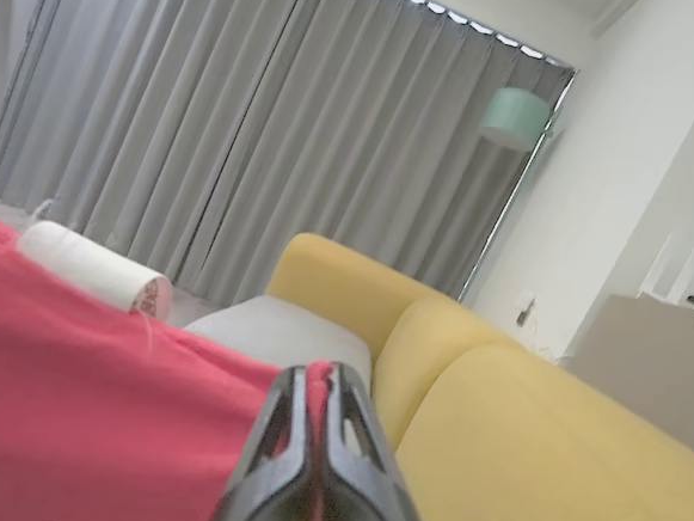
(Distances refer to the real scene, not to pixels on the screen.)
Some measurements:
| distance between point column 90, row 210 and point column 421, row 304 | 224 cm. |
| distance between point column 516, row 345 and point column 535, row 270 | 91 cm. |
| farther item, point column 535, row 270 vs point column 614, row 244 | Point column 535, row 270. |
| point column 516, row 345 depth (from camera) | 131 cm. |
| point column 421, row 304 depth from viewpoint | 226 cm. |
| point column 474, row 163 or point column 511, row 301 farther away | Point column 474, row 163. |
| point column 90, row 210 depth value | 349 cm. |
